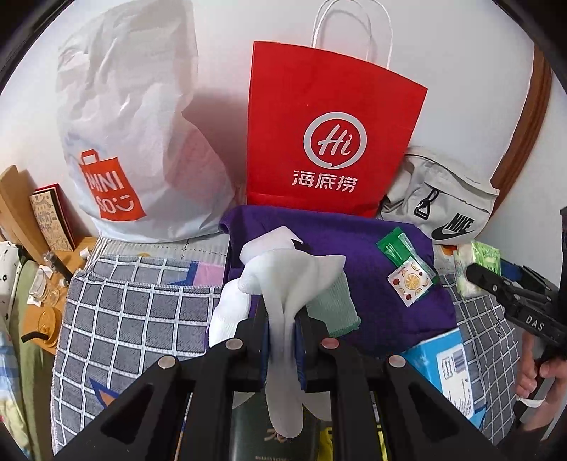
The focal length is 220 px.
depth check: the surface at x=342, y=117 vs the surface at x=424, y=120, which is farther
The surface at x=424, y=120

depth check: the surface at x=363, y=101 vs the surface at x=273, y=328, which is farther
The surface at x=363, y=101

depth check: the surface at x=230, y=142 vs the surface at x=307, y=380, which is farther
The surface at x=230, y=142

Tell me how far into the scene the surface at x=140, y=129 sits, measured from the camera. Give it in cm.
14.9 cm

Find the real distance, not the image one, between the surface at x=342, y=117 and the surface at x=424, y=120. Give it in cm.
26.2 cm

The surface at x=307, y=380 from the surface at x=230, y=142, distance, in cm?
37.7 cm

